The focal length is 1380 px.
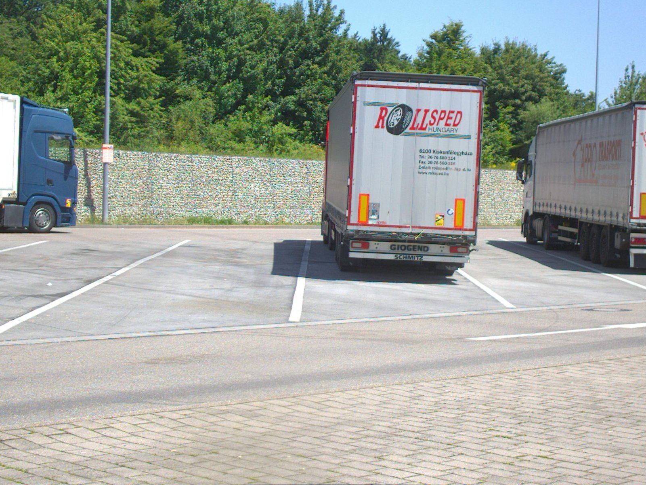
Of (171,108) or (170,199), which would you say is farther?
(171,108)

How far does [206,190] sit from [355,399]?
42.1 m

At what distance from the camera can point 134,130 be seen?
52.4 meters

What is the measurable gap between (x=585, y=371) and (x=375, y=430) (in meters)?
3.80

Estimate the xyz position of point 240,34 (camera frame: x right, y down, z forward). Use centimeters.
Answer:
(-343, -856, 5733)

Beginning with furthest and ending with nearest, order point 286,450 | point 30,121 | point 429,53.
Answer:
1. point 429,53
2. point 30,121
3. point 286,450

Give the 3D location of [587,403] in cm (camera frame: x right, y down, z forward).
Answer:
(195, 117, 1017)

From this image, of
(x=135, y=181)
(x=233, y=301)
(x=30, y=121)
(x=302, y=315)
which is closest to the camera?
(x=302, y=315)

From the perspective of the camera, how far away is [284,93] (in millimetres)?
60103

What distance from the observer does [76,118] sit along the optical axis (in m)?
41.7

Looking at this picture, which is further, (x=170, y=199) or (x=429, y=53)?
(x=429, y=53)

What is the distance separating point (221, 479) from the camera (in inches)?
281

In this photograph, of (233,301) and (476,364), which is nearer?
(476,364)

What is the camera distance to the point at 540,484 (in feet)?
23.7

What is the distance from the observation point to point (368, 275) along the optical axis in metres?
28.3

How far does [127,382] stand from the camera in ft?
39.1

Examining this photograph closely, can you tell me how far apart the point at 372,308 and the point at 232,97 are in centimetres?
3618

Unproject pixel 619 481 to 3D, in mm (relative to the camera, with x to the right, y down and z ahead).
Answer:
(1592, 1275, 7434)

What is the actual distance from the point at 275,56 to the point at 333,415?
49.6 meters

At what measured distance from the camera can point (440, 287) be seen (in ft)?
85.0

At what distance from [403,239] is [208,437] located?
21424 millimetres

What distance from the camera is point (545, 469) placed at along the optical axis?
771 cm

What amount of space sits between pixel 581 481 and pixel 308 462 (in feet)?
4.86
